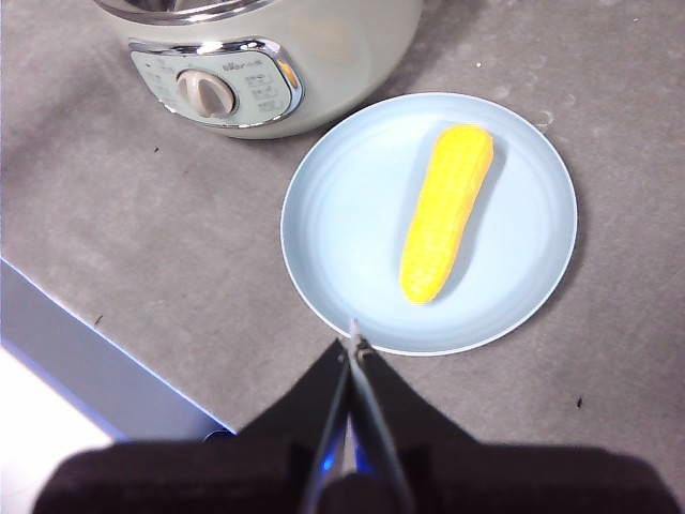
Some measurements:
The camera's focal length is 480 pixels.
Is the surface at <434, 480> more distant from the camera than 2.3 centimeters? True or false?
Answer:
True.
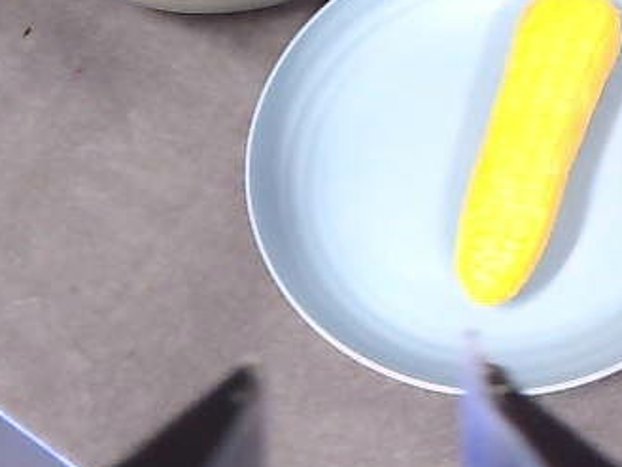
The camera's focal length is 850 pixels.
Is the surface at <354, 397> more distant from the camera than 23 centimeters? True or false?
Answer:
True.
